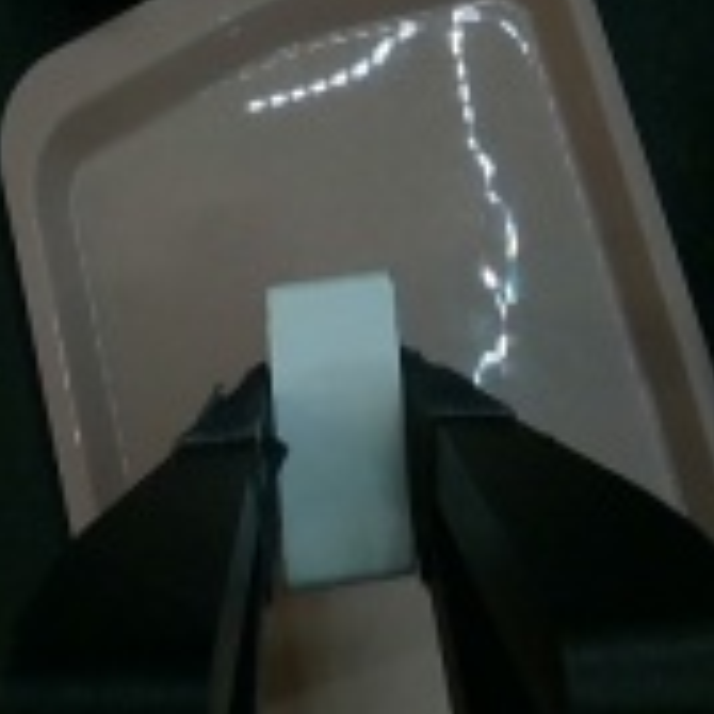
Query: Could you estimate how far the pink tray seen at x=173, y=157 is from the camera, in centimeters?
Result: 22.3 centimeters.
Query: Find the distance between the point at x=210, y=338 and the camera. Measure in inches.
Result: 8.6 inches.
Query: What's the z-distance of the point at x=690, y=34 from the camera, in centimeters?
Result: 24.0 centimeters.
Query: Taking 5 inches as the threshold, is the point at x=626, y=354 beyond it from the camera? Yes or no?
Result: Yes.
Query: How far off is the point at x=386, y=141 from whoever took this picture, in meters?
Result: 0.228 meters.
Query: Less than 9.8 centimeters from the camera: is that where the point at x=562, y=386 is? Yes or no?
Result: No.
